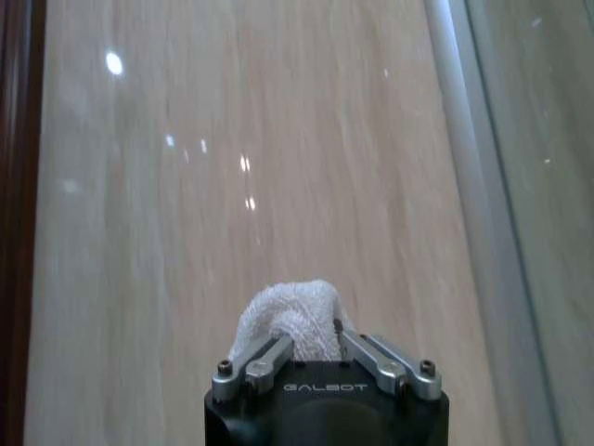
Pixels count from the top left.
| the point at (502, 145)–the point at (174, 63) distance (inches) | 15.1 |
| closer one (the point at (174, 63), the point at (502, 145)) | point at (502, 145) |
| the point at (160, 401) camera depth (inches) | 11.9 |
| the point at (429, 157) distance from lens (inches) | 14.0 |
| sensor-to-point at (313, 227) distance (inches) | 13.3 |
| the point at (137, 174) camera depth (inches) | 13.7 |
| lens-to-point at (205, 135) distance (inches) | 14.1 |
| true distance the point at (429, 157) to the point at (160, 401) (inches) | 14.0 |
